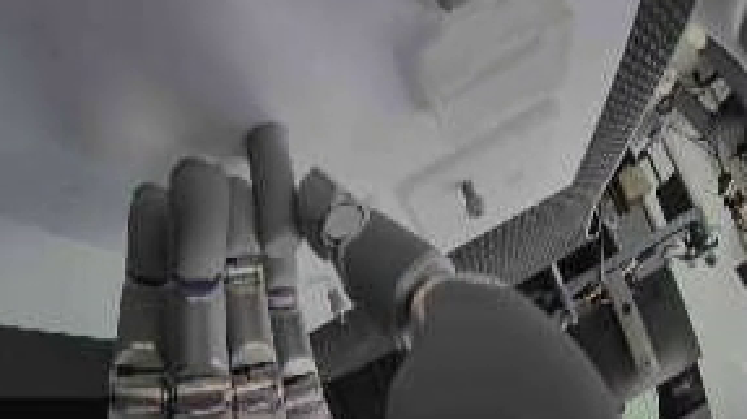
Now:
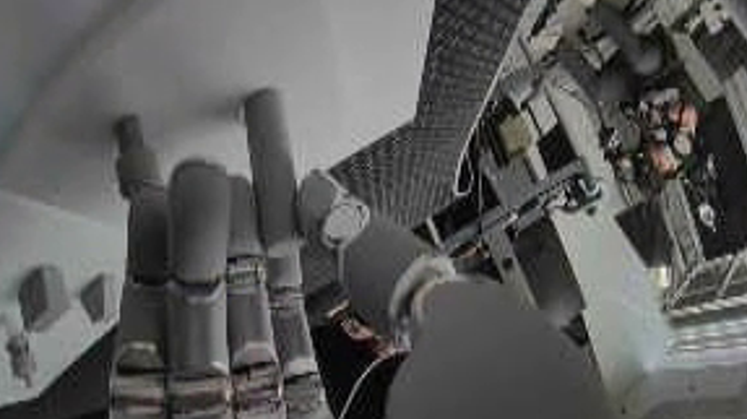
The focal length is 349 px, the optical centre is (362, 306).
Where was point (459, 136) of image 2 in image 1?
[592, 190]
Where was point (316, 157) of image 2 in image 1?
[514, 206]
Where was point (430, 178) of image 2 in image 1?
[562, 227]
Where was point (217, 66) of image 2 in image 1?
[502, 160]
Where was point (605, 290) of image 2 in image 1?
[725, 347]
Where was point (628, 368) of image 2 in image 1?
out of view
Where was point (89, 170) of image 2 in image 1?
[430, 199]
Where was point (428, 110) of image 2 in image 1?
[580, 174]
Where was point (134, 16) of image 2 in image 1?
[485, 138]
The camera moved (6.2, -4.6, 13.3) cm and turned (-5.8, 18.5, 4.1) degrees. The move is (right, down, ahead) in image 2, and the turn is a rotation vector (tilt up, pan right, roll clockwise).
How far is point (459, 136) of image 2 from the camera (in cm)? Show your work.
Match in image 1: (592, 190)
Lens distortion: too large to triangulate
Estimated depth ≈ 31.7 cm
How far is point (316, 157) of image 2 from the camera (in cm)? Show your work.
Match in image 1: (514, 206)
Lens distortion: too large to triangulate
Estimated depth ≈ 19.9 cm
